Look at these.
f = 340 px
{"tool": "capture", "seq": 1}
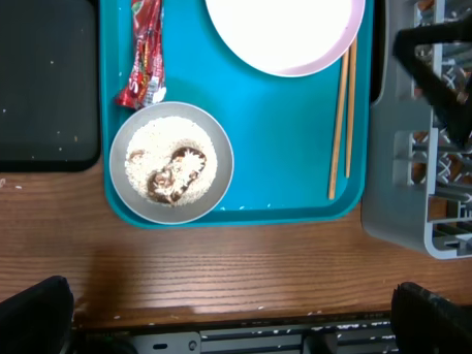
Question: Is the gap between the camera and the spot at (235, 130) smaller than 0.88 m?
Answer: Yes.

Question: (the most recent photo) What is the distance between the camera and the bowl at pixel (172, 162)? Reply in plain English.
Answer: 0.347 m.

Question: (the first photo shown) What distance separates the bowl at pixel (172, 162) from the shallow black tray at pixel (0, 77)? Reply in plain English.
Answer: Roughly 0.186 m.

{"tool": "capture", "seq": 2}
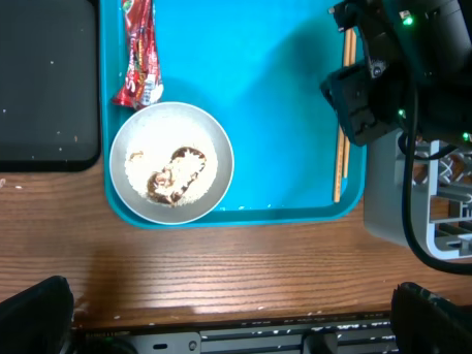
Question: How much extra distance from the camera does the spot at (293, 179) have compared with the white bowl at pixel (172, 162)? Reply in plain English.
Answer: Estimated 0.058 m.

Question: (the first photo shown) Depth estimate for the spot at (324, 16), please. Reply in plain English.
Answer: Somewhere near 0.390 m.

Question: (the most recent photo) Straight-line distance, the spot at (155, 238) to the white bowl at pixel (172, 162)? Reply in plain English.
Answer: About 0.093 m.

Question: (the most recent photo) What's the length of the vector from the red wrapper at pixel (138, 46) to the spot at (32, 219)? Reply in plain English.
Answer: They're about 0.208 m apart.

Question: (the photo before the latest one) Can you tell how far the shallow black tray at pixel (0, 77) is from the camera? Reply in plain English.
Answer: Roughly 0.325 m.

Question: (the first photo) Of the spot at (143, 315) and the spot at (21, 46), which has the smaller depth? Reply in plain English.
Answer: The spot at (21, 46) is the nearer one.

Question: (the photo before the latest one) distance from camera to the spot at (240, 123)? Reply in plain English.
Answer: Around 0.384 m.

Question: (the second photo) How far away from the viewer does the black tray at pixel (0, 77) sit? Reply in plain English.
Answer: 0.324 m, roughly.

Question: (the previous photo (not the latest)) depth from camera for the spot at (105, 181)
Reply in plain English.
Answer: 0.348 m from the camera.

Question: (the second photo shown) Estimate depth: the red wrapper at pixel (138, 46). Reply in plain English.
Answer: Its depth is about 0.317 m.

